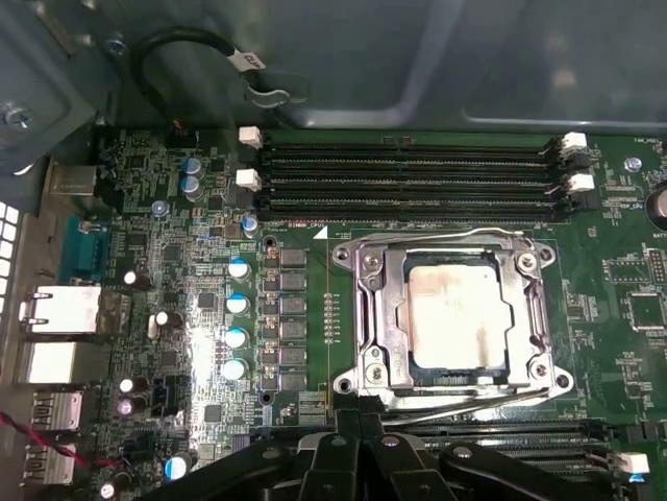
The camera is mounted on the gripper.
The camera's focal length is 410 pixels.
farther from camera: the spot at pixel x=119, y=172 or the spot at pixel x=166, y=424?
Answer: the spot at pixel x=119, y=172
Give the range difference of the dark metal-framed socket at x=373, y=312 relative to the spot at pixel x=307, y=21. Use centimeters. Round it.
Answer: ~3 centimeters
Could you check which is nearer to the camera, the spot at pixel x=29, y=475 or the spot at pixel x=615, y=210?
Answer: the spot at pixel x=29, y=475
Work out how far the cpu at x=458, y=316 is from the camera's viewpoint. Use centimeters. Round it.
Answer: ~17 centimeters
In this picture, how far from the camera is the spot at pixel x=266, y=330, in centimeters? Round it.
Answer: ~18 centimeters
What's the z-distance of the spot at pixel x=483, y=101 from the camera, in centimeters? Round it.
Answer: ~18 centimeters
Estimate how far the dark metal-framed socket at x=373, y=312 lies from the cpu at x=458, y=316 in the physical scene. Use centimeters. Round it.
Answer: ~4 centimeters
